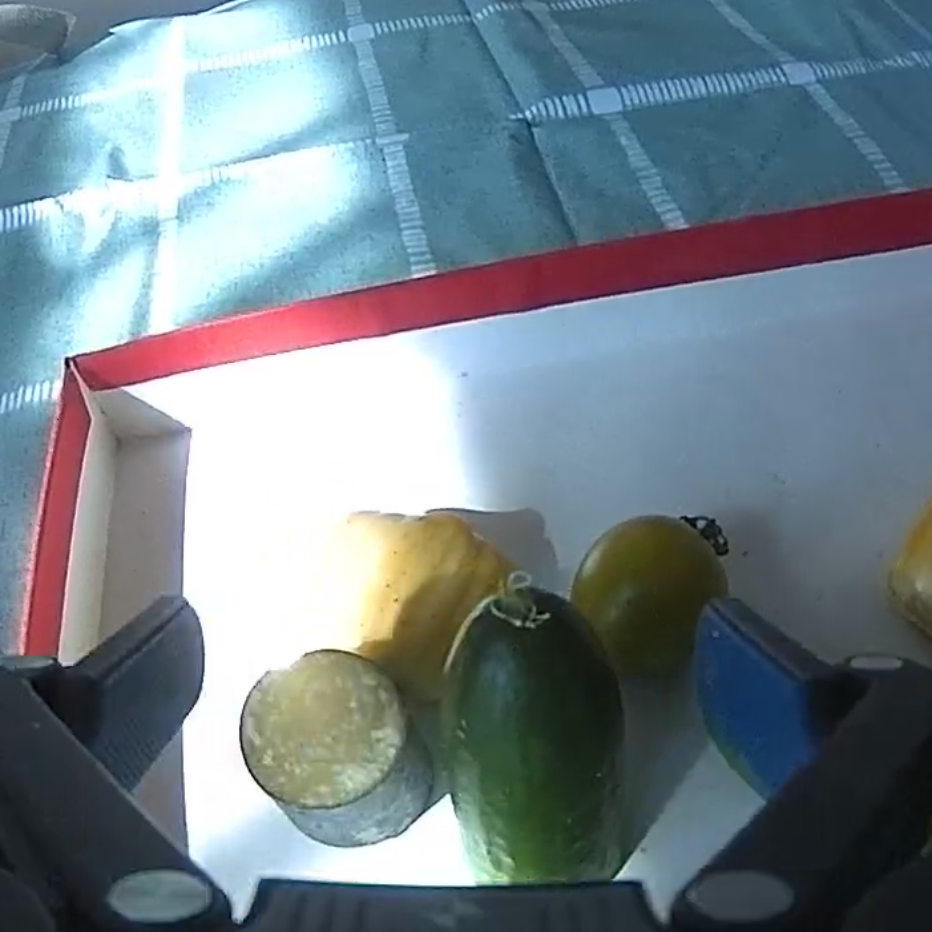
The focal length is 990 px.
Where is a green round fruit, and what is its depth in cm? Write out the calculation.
Position in the image: (649, 575)
Edge pixels: (647, 516), (652, 677)
Size in pixels = √((652 - 647)² + (677 - 516)²) = 161 px
Real size ≈ 3.5 cm
Distance = focal length · real size / size in pixels = 990 · 3.5 / 161 = 21.5 cm
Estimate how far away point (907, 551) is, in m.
0.210
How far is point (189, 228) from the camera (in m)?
0.363
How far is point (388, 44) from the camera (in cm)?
45.0
